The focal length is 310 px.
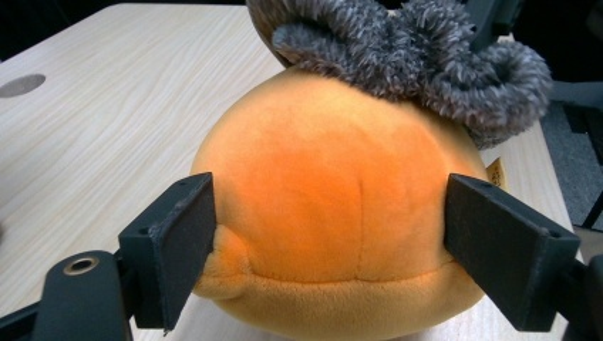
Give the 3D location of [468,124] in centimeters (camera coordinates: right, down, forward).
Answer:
(4.9, -1.4, 9.0)

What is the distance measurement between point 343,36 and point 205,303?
14.6 centimetres

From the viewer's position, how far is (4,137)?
0.281m

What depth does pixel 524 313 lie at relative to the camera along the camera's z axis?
0.064 meters

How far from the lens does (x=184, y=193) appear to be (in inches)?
3.05

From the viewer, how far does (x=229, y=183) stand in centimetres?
9.2

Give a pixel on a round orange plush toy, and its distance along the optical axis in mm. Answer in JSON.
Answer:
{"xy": [334, 192], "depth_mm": 85}

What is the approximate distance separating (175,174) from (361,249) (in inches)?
7.18

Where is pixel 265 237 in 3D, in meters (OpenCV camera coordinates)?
(-0.010, 0.019, 0.089)

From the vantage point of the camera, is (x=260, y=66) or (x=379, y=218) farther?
(x=260, y=66)

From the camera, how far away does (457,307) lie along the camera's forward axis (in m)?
0.092

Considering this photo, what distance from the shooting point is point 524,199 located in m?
0.191

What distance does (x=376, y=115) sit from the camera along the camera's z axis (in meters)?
0.085

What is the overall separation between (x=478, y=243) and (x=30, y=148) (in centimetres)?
34.0

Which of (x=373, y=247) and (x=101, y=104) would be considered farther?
(x=101, y=104)

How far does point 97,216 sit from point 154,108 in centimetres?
12.3

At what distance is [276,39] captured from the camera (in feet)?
0.310

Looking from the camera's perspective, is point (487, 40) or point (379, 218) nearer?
point (379, 218)
